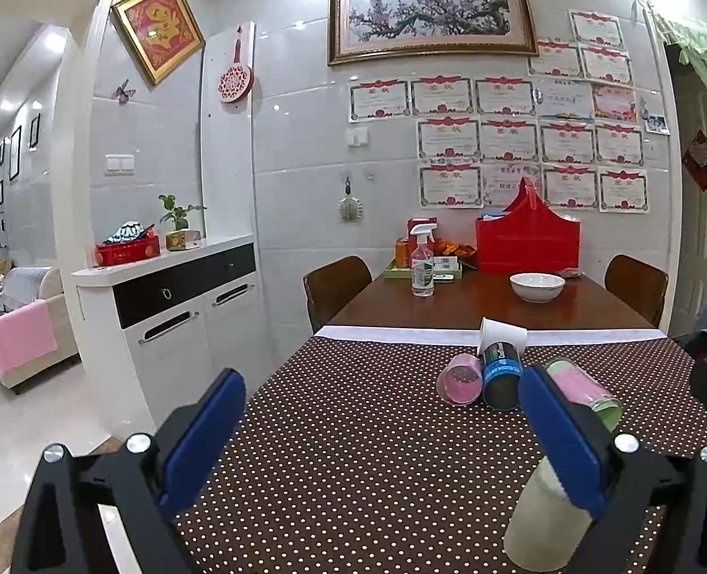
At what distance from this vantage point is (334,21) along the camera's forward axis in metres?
1.340

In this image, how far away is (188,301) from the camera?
4.277 feet

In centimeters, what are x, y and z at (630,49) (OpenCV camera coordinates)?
(130.8, -114.2, 94.1)

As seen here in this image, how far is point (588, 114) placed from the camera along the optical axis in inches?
44.77

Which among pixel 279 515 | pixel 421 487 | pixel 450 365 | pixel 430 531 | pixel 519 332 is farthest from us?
pixel 519 332

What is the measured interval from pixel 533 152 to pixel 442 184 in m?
0.442

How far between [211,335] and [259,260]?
0.527 metres

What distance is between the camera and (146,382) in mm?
1062

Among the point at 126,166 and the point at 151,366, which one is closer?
the point at 151,366

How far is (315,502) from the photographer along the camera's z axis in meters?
0.325

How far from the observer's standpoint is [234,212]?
1.755 m

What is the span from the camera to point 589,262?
1.317 m

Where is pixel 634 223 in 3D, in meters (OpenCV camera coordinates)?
(1.303, -0.286, 1.196)

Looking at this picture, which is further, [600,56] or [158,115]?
[158,115]

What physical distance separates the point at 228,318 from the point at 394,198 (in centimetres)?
94.6

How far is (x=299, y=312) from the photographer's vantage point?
1812 mm

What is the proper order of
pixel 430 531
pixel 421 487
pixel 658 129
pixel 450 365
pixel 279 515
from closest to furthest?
pixel 430 531 → pixel 279 515 → pixel 421 487 → pixel 450 365 → pixel 658 129

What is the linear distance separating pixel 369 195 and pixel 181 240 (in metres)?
0.862

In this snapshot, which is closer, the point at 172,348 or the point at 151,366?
the point at 151,366

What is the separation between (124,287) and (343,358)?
0.828 m

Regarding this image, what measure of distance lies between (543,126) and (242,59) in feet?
5.129

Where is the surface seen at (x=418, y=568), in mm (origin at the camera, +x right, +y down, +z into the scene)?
(52, 255, 230)

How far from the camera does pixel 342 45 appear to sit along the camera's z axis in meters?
1.369
